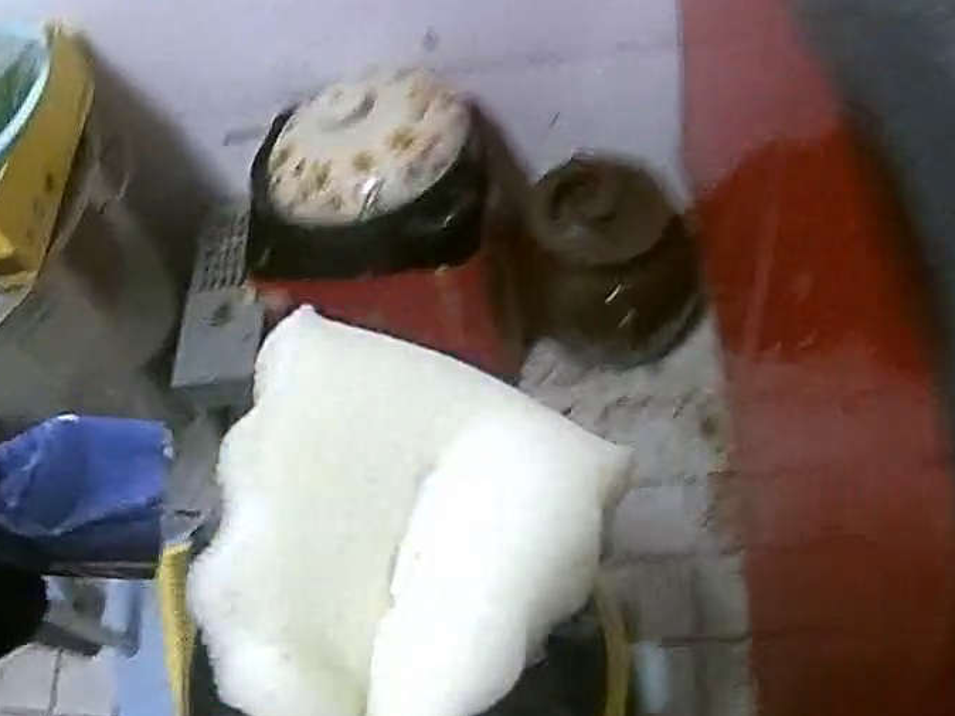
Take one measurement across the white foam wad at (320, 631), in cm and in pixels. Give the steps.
True size ≈ 4.4 cm
Opposite edges: (190, 584), (503, 698)
Size in the image = √((503 − 190)² + (698 − 584)²) = 333 px
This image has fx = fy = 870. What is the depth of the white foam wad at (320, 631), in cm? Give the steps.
Depth = focal length × true size ÷ size in the image = 870 × 4.4 ÷ 333 = 11.5 cm
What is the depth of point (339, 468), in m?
0.119
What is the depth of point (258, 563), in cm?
11.4
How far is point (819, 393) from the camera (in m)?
0.473
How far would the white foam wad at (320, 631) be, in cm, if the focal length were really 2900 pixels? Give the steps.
Depth = focal length × true size ÷ size in the image = 2900 × 4.4 ÷ 333 = 38.3 cm
